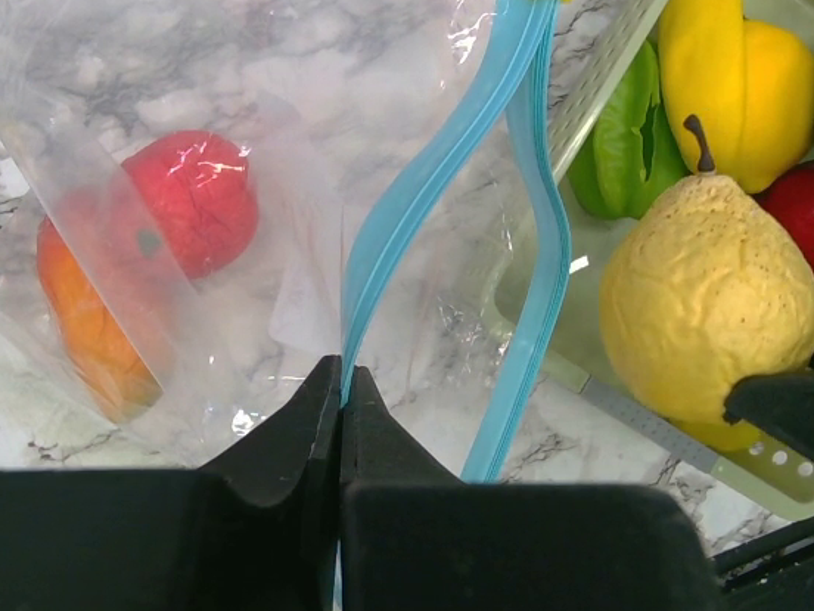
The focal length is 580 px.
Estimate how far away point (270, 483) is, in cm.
7.2
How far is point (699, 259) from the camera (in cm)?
18.6
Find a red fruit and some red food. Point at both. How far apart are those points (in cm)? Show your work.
Red fruit: at (799, 197), depth ≈ 30.4 cm
Red food: at (190, 174), depth ≈ 26.6 cm
Gap in the image plane ≈ 31.2 cm
Depth gap = 30.4 − 26.6 = 3.8 cm
Distance = √(gap in the image plane² + depth gap²) = √(31.2² + 3.8²) = 31.4 cm
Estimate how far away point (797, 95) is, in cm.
29.0
